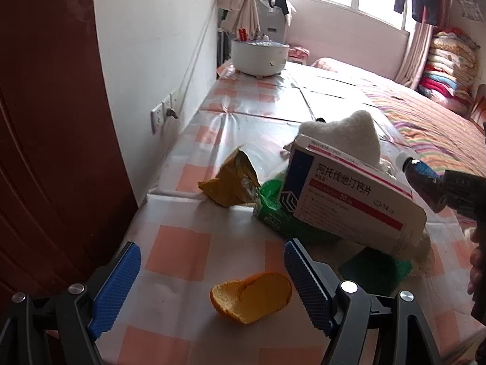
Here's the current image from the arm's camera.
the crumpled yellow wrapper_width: 2 in.
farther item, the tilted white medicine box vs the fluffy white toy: The fluffy white toy.
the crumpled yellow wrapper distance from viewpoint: 9 in.
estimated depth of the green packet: 9 in.
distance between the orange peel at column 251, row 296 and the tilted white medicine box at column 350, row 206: 5 in.
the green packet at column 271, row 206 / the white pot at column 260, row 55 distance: 22 in.
